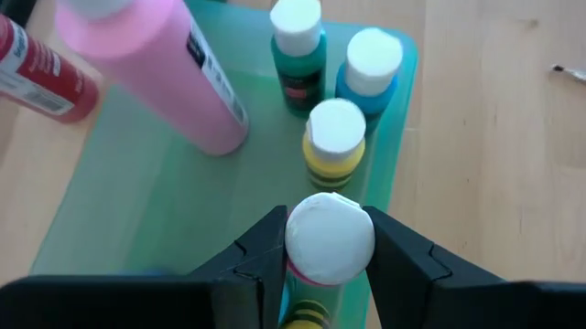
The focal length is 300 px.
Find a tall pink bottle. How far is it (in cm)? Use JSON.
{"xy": [137, 37], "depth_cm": 11.2}
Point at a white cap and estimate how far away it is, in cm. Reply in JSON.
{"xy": [304, 32], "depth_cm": 15.2}
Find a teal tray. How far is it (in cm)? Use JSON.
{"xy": [161, 204], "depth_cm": 23.7}
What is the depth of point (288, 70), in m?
0.180
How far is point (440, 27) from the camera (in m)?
0.258
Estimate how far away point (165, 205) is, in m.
0.236
